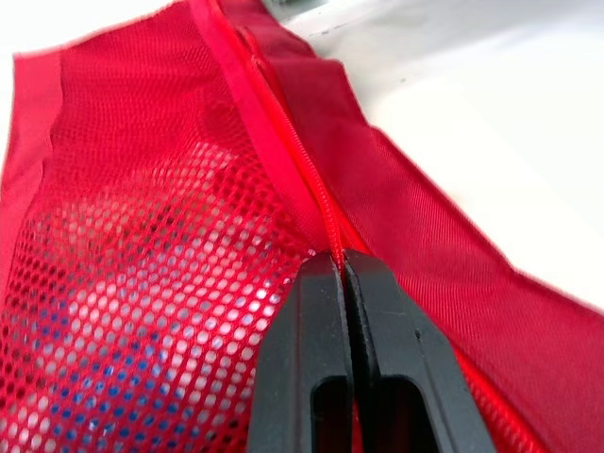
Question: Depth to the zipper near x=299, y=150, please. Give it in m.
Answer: 0.120 m

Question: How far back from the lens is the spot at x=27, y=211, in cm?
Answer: 14.0 cm

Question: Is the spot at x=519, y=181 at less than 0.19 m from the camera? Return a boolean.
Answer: true

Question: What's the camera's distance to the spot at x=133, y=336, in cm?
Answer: 10.0 cm

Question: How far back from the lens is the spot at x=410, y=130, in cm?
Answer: 15.2 cm

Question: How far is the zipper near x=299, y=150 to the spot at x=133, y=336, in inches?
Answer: 2.9 in

